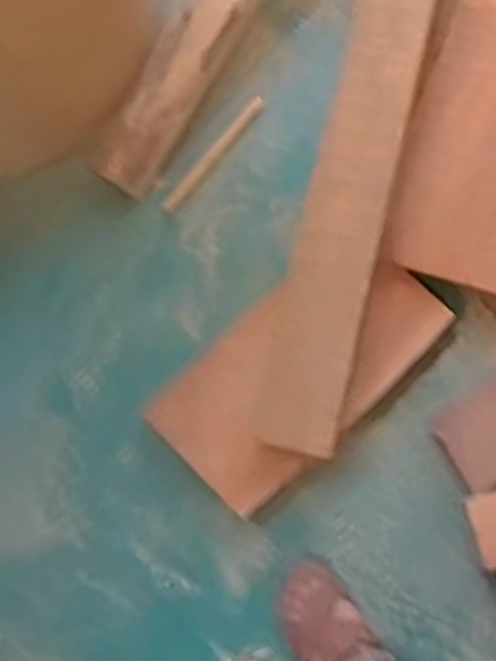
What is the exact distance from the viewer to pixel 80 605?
1.39 m

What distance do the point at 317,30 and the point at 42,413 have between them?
0.81 meters

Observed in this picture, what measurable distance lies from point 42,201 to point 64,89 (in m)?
0.20

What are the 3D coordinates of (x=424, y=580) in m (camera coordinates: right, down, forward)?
(0.254, 0.355, 1.333)

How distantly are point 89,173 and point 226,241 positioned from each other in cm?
25.9

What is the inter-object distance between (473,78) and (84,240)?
0.69m

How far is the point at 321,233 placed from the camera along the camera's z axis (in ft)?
4.41

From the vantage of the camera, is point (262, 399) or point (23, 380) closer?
point (262, 399)

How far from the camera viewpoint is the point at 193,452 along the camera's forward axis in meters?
1.36

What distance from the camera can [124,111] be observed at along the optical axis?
1.53 meters

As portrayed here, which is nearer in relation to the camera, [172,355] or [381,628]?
[381,628]

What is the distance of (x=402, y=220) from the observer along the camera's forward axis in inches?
53.29

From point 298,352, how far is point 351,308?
10.2 cm

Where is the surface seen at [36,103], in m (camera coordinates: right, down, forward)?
(-0.323, -0.349, 1.422)

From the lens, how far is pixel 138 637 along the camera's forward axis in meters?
1.37

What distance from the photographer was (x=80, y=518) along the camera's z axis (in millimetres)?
1422

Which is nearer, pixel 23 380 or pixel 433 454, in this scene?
pixel 433 454

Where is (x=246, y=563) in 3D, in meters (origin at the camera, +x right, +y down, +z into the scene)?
(0.001, 0.333, 1.375)

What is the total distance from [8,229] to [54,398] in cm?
29.3

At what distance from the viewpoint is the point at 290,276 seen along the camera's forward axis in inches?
52.73

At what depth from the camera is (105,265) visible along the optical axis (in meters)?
1.53
